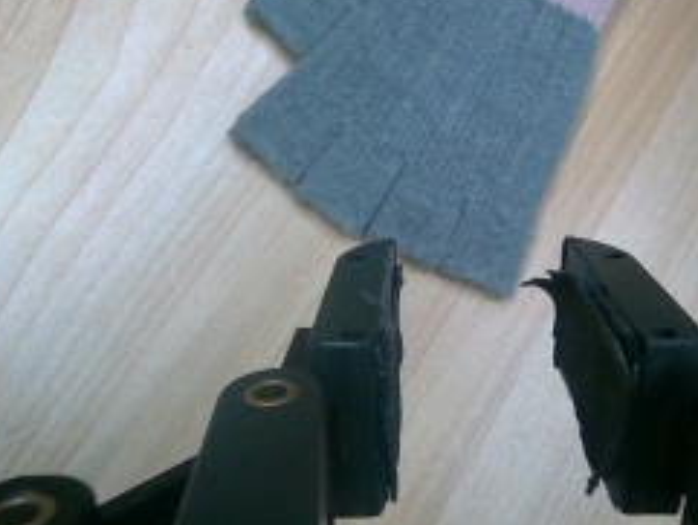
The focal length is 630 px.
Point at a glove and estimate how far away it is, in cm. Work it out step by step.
Pixel: (432, 100)
Opposite edges: (248, 10), (571, 130)
Span in the image = sqrt((571 - 248)^2 + (130 - 10)^2) = 345 px
Physical span ≈ 11.1 cm
Distance from the camera = focal length * physical span / span in the image = 630 * 11.1 / 345 = 20.3 cm
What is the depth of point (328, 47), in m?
0.197
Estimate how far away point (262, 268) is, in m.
0.181
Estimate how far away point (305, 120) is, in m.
0.190
